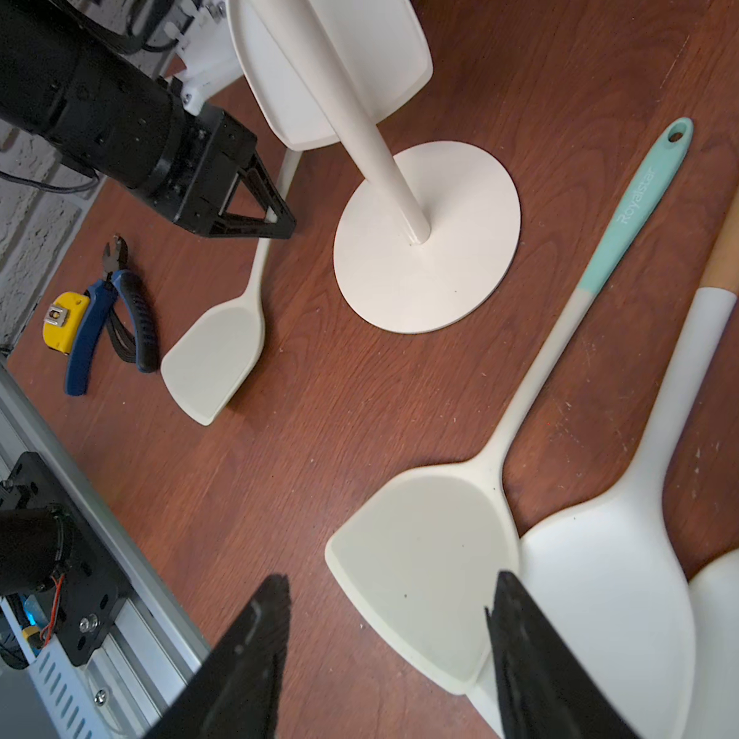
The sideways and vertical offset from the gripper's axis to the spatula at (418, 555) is 0.5 in to the right and 4.0 in down.
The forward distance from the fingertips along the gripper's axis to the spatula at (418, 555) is 3.8 in.
